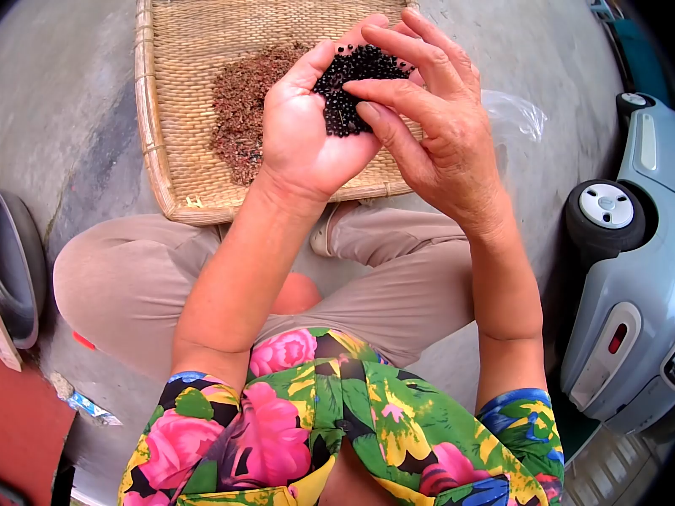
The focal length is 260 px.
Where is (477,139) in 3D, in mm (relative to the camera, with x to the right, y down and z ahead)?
(75, -60, 114)

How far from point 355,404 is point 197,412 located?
0.13 m

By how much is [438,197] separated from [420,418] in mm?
185

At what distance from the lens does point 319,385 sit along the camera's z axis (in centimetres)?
21.5

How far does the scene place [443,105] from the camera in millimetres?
114

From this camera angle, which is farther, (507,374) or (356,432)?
(507,374)

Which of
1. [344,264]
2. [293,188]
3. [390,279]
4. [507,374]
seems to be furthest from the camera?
[344,264]

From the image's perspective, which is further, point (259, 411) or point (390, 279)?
point (390, 279)

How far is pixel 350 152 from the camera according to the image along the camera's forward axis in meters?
0.16

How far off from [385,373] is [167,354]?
230mm

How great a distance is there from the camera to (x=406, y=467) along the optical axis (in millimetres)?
144

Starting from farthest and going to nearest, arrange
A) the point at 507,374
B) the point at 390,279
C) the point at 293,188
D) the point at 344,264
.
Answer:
the point at 344,264 > the point at 390,279 > the point at 507,374 > the point at 293,188

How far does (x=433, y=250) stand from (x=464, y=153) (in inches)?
8.44

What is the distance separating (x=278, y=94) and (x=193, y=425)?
0.23 m

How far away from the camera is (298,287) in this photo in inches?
22.74

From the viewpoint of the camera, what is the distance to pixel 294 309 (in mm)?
517

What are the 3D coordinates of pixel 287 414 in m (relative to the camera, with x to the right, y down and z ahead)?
(-0.037, 0.126, 0.172)

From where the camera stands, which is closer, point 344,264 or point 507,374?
point 507,374

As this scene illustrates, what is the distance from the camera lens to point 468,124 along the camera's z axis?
0.364ft

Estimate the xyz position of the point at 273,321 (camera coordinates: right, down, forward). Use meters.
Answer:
(-0.097, 0.104, 0.381)

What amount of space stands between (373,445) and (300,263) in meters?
0.50

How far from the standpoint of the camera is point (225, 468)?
115 millimetres

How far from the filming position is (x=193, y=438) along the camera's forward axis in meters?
0.13
